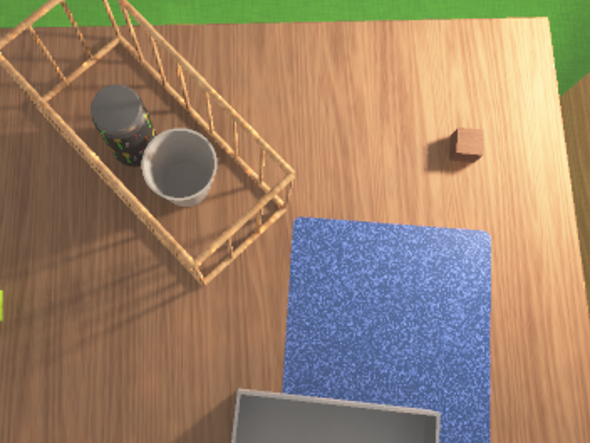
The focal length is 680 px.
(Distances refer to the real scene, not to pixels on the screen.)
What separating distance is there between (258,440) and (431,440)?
21.0 centimetres

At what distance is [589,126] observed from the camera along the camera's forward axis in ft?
4.076

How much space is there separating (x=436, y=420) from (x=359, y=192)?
1.004 ft

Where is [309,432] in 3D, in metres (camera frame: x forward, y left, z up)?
(0.855, -0.017, -0.262)

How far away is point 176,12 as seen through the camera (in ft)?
6.159

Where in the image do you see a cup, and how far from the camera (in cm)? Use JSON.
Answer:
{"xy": [180, 166], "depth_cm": 91.1}

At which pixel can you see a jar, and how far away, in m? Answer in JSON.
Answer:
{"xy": [123, 123], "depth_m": 0.773}

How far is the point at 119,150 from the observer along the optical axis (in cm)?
83.3

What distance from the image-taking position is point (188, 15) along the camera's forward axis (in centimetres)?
187.8

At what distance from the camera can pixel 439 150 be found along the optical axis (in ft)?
3.096

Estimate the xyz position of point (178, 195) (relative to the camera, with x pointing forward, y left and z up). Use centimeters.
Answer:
(90.3, 15.5, 3.5)

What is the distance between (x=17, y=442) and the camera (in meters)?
0.834

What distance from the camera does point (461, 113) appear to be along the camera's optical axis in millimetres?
957

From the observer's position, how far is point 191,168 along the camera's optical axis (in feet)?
2.991
